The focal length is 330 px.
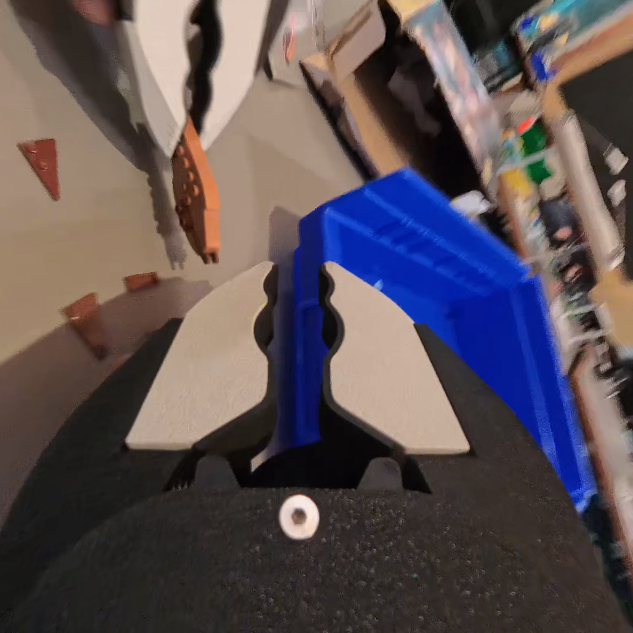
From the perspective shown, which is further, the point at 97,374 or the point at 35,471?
the point at 97,374

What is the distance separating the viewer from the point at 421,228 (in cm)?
24.3

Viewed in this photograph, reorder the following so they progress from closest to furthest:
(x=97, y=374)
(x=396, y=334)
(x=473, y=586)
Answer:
(x=473, y=586)
(x=396, y=334)
(x=97, y=374)

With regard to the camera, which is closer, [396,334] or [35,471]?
[35,471]

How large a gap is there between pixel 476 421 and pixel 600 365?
2.313 metres

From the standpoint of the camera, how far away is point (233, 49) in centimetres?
14.8

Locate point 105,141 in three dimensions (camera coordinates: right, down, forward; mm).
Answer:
(-115, -96, 164)

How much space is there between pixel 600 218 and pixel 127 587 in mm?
578

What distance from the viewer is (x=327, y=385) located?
0.078 metres

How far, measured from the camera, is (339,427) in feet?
0.243

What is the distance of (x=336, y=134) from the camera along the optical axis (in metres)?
0.330

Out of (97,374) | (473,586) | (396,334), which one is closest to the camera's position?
(473,586)

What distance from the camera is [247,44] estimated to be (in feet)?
0.499

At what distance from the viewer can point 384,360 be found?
8.5cm

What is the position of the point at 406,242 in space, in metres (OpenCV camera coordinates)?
(0.070, -0.061, 0.261)

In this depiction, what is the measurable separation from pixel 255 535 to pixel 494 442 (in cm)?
4.8

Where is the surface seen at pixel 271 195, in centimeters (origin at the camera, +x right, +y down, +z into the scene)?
(-3.6, -9.7, 24.8)

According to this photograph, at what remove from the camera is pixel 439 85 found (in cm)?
33.4

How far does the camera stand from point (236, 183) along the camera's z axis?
0.224 meters

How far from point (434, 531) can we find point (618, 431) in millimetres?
2296

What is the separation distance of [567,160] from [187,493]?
58.7 centimetres

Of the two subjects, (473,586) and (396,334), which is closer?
(473,586)

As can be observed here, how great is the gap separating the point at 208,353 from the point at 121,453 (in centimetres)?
2.8
